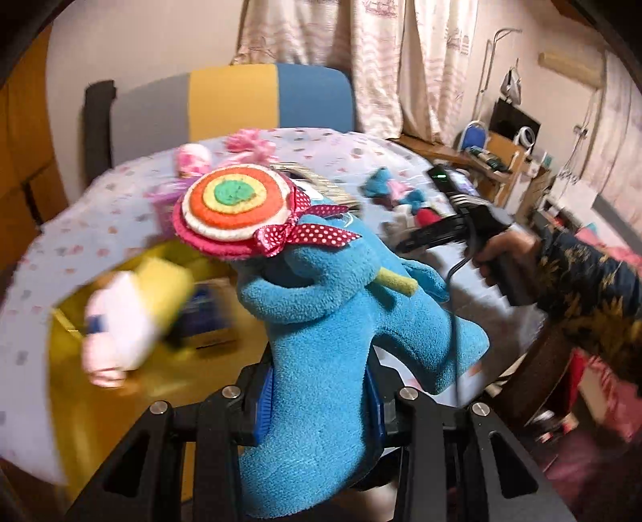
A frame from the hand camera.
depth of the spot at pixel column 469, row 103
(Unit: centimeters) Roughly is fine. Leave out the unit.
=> 137
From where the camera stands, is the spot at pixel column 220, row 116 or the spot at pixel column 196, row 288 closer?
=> spot at pixel column 196, row 288
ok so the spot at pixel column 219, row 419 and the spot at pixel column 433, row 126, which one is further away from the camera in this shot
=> spot at pixel column 433, row 126
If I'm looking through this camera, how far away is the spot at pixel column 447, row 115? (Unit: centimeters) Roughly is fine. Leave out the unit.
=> 120
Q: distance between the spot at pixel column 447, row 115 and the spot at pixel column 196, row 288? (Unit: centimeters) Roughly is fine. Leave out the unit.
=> 176
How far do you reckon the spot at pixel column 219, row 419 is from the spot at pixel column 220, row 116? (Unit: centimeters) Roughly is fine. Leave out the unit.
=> 109
